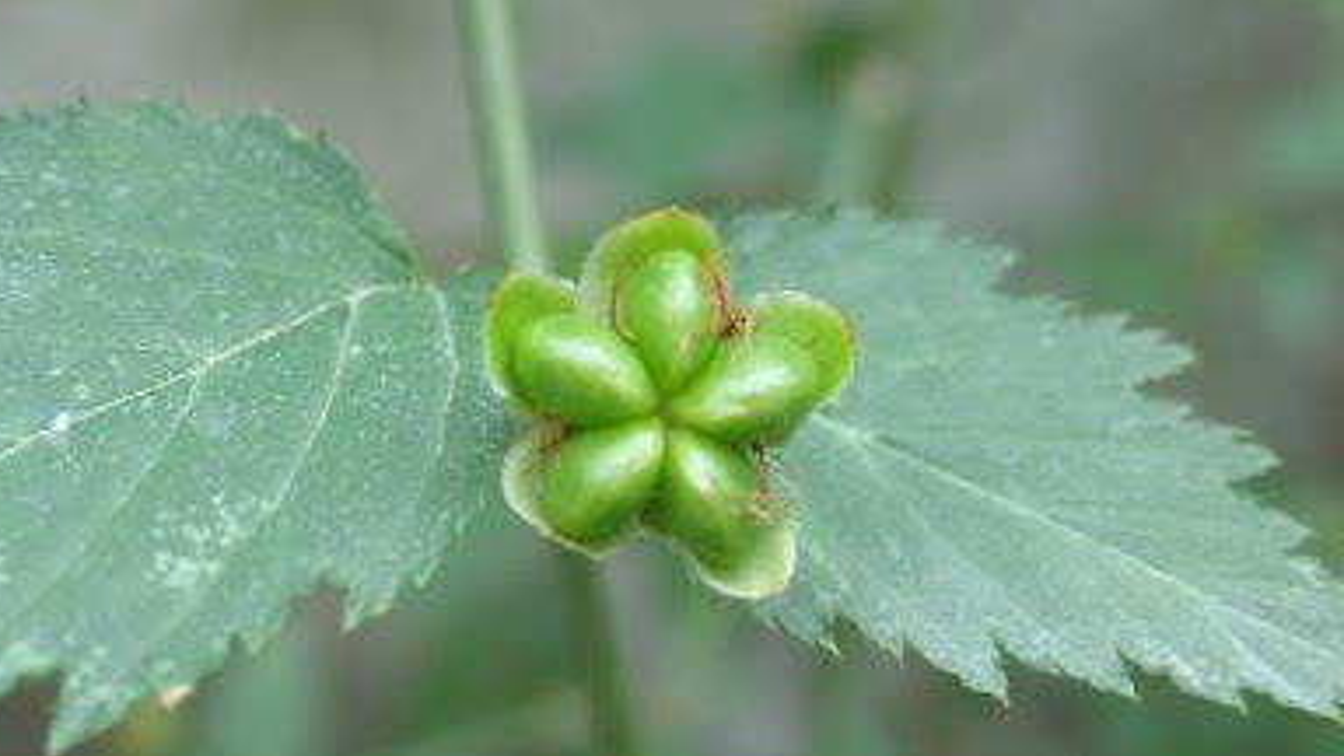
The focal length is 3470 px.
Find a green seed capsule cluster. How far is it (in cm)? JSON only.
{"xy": [663, 400], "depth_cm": 10.5}
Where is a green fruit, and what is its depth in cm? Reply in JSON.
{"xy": [750, 390], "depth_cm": 10.4}
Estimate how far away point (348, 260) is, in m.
0.11
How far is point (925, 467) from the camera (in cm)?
11.2
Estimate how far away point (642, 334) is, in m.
0.11
